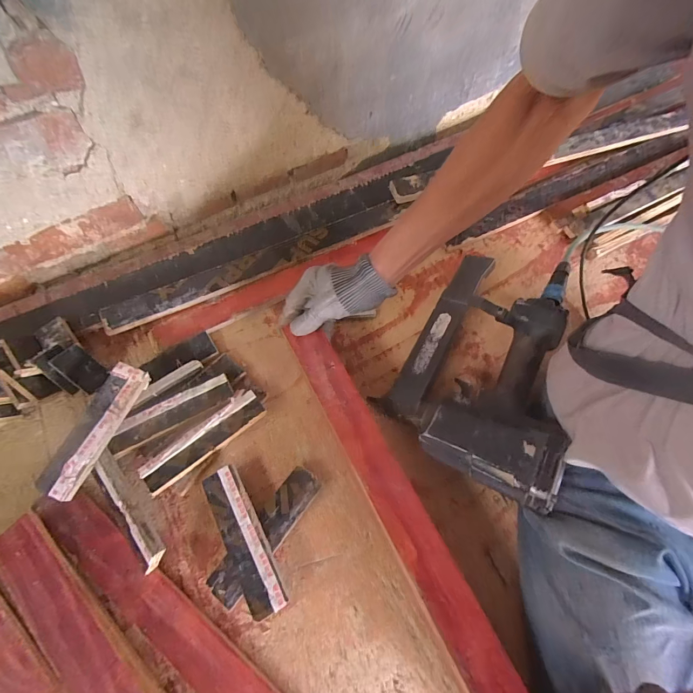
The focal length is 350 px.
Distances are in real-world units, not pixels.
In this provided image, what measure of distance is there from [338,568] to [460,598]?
140mm

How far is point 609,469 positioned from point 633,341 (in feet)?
0.412

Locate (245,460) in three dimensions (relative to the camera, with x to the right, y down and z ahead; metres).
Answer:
(-0.133, 0.150, 0.467)

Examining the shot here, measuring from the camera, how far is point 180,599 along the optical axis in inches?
15.49

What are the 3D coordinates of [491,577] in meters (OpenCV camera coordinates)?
(0.169, 0.269, 0.413)

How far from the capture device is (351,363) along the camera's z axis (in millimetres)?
534

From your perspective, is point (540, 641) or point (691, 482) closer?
point (691, 482)

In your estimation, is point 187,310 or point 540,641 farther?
point 187,310

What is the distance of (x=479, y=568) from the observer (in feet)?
1.367

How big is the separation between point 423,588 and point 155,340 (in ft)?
1.531

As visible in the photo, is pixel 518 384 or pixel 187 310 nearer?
pixel 518 384

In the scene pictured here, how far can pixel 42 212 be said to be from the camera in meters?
0.498

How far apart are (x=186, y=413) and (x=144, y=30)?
0.457 m

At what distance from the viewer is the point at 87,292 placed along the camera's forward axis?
547mm

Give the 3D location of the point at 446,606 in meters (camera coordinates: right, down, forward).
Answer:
(0.100, 0.259, 0.354)

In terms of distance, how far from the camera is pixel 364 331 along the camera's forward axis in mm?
559

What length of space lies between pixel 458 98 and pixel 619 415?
72.6 cm

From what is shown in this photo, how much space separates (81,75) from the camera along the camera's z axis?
41.6 cm

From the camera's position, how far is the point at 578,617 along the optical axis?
0.343m

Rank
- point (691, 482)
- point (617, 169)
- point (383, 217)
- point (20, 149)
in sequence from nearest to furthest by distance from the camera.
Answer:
point (691, 482) → point (20, 149) → point (383, 217) → point (617, 169)

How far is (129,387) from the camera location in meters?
0.443

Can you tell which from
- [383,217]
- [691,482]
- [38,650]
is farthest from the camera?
[383,217]

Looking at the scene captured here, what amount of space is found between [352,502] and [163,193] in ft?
1.824
